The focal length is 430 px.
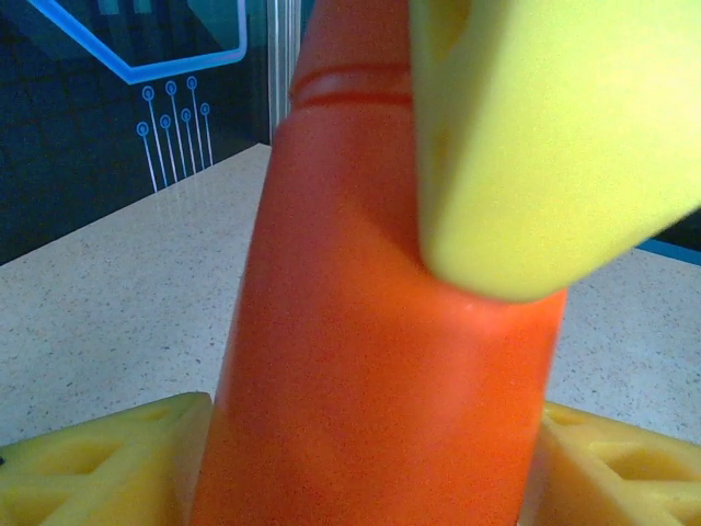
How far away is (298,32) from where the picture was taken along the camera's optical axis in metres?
0.672

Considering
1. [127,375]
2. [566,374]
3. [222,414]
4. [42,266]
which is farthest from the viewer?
[42,266]

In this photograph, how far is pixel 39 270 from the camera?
1.382 feet

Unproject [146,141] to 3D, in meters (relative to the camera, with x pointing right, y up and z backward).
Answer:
(-0.258, 0.152, -0.535)

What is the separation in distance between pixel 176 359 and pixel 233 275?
4.63 inches

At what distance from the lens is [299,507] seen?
5.1cm

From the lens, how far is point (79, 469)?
67mm

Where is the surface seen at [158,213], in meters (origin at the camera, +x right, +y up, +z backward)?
(-0.240, 0.061, -0.530)

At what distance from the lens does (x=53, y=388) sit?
1.030ft

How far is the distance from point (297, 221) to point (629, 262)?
587mm

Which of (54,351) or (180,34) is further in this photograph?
(180,34)

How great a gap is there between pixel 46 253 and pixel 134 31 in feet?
0.866

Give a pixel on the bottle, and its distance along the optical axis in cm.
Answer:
(372,329), 5.0 cm

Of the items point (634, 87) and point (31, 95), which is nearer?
point (634, 87)

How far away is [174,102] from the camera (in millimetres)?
556

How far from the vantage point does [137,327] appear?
371 millimetres

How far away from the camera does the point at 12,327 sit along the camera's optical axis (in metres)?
0.359

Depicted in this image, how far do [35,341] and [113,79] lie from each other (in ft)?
0.968
